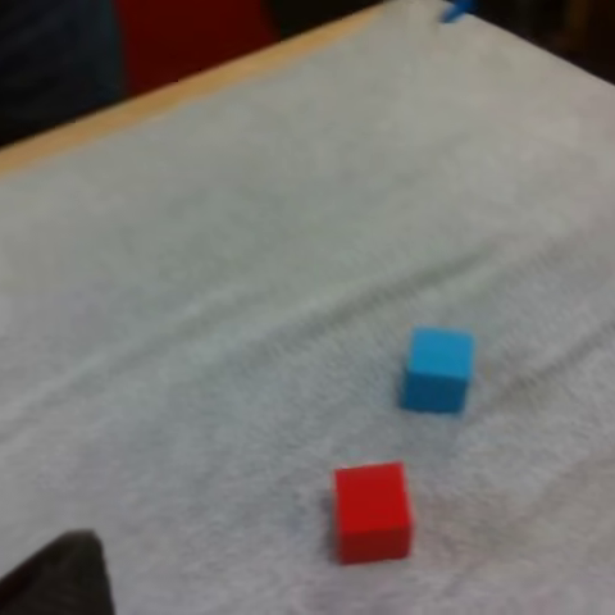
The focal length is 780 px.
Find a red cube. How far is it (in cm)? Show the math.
Pixel: (374, 524)
Edges: (366, 467), (377, 560)
Size in pixels = √((377 - 366)² + (560 - 467)²) = 94 px
Real size ≈ 4.9 cm
Distance = focal length · real size / size in pixels = 780 · 4.9 / 94 = 40.7 cm
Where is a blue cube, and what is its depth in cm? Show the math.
Pixel: (440, 361)
Edges: (432, 411), (445, 329)
Size in pixels = √((445 - 432)² + (411 - 329)²) = 83 px
Real size ≈ 5.1 cm
Distance = focal length · real size / size in pixels = 780 · 5.1 / 83 = 47.9 cm
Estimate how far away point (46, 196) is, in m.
0.610
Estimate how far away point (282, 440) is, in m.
0.465
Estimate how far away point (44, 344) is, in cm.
51.1
